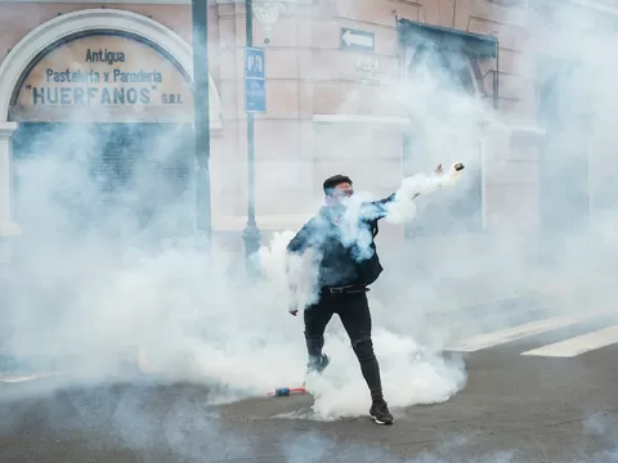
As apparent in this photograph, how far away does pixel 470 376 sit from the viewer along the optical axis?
751 cm

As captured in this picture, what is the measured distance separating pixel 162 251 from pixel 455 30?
4801 mm

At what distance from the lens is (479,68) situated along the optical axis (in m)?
11.8

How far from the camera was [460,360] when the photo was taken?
8.24 meters

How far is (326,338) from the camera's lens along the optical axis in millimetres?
7782

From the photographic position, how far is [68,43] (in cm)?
1206

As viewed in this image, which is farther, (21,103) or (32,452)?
(21,103)

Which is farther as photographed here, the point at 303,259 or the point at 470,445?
the point at 303,259

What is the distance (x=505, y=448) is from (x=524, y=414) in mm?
850

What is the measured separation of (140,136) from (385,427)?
22.5 ft

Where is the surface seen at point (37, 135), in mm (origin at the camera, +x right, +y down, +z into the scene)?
(-3279, -1162, 12150)

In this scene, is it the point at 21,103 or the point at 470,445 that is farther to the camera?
the point at 21,103

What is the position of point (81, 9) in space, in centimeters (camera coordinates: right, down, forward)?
(-274, -268, 1210)

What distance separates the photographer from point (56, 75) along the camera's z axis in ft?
40.3

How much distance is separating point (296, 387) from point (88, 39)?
6523 millimetres

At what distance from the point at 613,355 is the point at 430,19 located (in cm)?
558

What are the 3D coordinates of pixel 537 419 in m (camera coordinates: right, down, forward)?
(1.39, 1.15, 5.99)

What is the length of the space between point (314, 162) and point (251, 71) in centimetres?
204

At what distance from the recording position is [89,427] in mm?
6047

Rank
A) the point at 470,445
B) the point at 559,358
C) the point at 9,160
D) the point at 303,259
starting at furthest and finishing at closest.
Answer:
the point at 9,160 > the point at 559,358 > the point at 303,259 > the point at 470,445

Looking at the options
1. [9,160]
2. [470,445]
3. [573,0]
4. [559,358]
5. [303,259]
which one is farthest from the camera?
[9,160]

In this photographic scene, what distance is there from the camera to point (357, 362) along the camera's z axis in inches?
281

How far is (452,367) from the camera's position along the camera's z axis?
781cm
